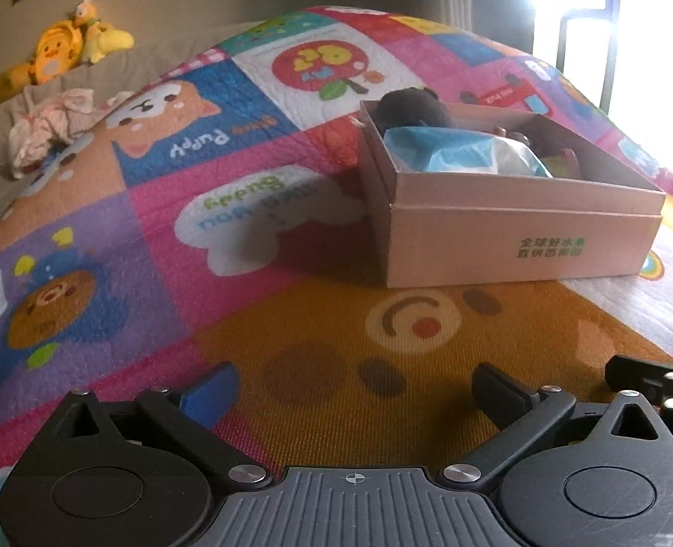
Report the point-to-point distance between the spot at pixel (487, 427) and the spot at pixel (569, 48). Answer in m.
3.462 m
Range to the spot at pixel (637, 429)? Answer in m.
0.064 m
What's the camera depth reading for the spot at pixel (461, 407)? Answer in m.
0.141 m
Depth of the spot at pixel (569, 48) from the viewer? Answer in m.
2.200 m
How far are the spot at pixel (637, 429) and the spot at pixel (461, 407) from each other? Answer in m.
0.082 m
